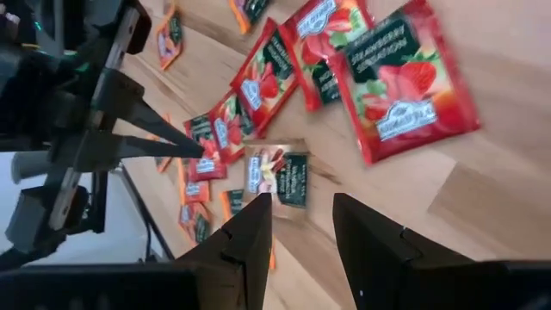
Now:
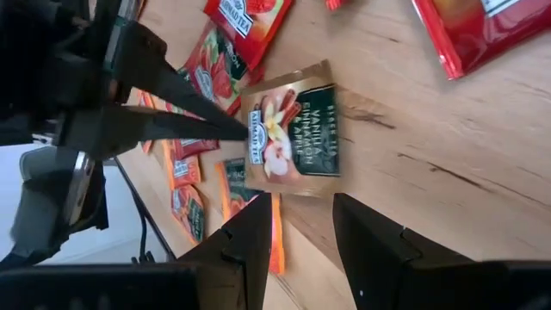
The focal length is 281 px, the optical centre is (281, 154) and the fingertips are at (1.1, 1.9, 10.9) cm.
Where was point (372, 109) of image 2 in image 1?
[329, 171]
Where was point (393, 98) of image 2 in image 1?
[341, 167]
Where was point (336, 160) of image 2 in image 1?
[304, 199]
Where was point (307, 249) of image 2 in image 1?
[286, 256]
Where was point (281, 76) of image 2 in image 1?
[277, 139]
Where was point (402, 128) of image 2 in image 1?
[345, 185]
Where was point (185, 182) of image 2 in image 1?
[195, 200]
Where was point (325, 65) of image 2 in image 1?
[304, 140]
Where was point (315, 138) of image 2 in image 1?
[292, 183]
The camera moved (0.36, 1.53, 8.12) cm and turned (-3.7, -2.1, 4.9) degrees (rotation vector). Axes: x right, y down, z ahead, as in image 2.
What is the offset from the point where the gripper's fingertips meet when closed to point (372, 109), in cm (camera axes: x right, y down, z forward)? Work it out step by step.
In image 1: (329, 171)
Lens distortion: small
With the camera's turn undone = (329, 171) rotated by (3.7, 2.1, -4.9) degrees = (340, 148)
Shift in y = 148 - 109 = 39 px
Pixels from centre = 148 - 154 = -6 px
Depth = (focal length * move down - pixels from centre * move ahead) / shift = (281 * 1.53 - (-6) * 8.12) / 39 = (429.93 - (-48.72)) / 39 = 478.65 / 39 = 12.3 cm
Right of the camera = (x - centre x) * depth / focal length = (372 - 281) * 12.3 / 281 = 4.0 cm
Down from the camera = (y - centre y) * depth / focal length = (109 - 154) * 12.3 / 281 = -2.0 cm
From the fingertips = (right, down, depth) - fingertips = (4.0, -2.0, 12.3) - (1.1, 1.9, 10.9) = (2.9, -3.9, 1.4) cm
Between the fingers? no
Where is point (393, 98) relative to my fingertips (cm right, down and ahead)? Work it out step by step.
In image 1: (341, 167)
Lens distortion: small
With the camera's turn undone = (341, 167) rotated by (3.7, 2.1, -4.9) degrees = (352, 143)
Shift in y = 143 - 98 = 45 px
Pixels from centre = 143 - 154 = -11 px
Depth = (focal length * move down - pixels from centre * move ahead) / shift = (281 * 1.53 - (-11) * 8.12) / 45 = (429.93 - (-89.32)) / 45 = 519.25 / 45 = 11.5 cm
Right of the camera = (x - centre x) * depth / focal length = (393 - 281) * 11.5 / 281 = 4.6 cm
Down from the camera = (y - centre y) * depth / focal length = (98 - 154) * 11.5 / 281 = -2.3 cm
From the fingertips = (right, down, depth) - fingertips = (4.6, -2.3, 11.5) - (1.1, 1.9, 10.9) = (3.5, -4.2, 0.6) cm
Between the fingers? no
